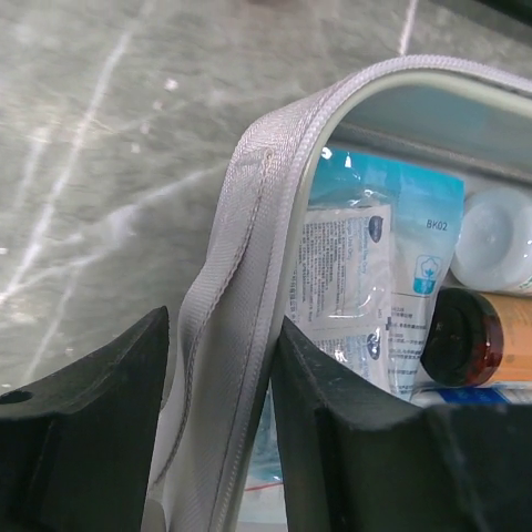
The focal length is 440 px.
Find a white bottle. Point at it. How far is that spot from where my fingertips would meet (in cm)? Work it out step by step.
Where the fingertips would meet: at (218, 320), depth ≈ 14.9 cm
White bottle: at (523, 244), depth ≈ 18.2 cm
Ahead = object depth − fingertip depth = 18.2 − 14.9 = 3.3 cm
Right of the fingertips ≈ 12.8 cm
Down from the fingertips ≈ -2.8 cm
Total distance = √(ahead² + right² + down²) = √(3.3² + 12.8² + (-2.8)²) = 13.5 cm
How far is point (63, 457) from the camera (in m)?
0.060
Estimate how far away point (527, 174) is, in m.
0.206
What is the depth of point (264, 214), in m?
0.127
